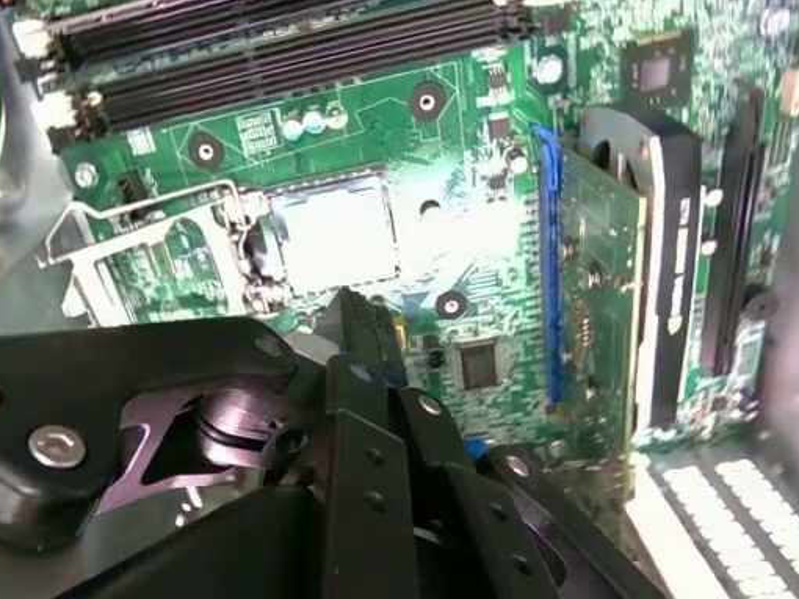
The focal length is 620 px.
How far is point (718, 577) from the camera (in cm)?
21.8
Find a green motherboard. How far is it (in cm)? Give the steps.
Pixel: (433, 184)
Edge pixels: (47, 245), (777, 245)
Size in the image = 777 − 47 = 730 px
Actual size ≈ 26.1 cm
Depth = focal length × actual size ÷ size in the image = 620 × 26.1 ÷ 730 = 22.2 cm
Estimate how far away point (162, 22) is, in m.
0.186
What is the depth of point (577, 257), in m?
0.196
